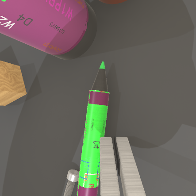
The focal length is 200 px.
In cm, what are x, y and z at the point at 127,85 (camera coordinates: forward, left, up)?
(14.9, -2.2, 1.0)

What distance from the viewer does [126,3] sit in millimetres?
155

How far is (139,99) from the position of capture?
0.472 feet

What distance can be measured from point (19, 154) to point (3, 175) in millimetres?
28

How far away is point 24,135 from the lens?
190mm

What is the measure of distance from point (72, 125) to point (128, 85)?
5.7cm

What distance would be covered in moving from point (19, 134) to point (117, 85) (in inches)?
4.21

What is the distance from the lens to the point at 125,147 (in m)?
0.12

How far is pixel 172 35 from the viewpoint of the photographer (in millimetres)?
137

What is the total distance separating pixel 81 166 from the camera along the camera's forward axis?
14.5cm

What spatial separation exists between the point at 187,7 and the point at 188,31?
0.02 meters

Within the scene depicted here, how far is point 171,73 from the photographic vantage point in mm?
136

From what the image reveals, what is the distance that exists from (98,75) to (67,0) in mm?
52

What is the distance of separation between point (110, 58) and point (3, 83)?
0.09m

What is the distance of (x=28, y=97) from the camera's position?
0.19m

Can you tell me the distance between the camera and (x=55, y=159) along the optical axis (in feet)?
0.56

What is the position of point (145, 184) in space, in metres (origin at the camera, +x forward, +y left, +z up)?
(0.137, -0.033, -0.059)

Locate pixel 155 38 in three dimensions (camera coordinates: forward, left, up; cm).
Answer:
(14.3, -4.1, 4.3)
